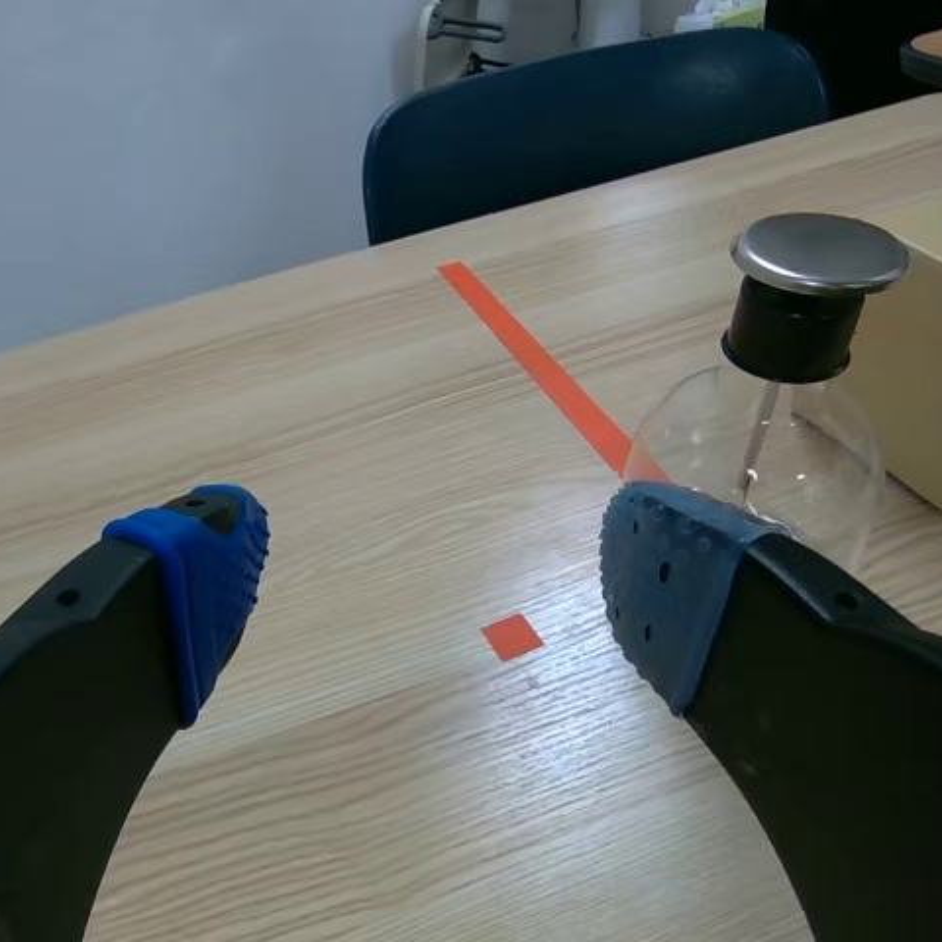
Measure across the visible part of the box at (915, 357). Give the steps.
Real size ≈ 12.6 cm
Opposite edges: (915, 205), (915, 489)
Size in the image = 489 - 205 = 284 px
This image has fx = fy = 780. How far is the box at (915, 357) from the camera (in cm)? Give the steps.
Depth = focal length × real size / size in the image = 780 × 12.6 / 284 = 34.6 cm
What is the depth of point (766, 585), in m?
0.096
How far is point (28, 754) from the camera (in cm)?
8.1
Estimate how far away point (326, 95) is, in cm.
158.4
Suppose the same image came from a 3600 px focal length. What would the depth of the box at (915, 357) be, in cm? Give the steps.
Depth = focal length × real size / size in the image = 3600 × 12.6 / 284 = 159.7 cm
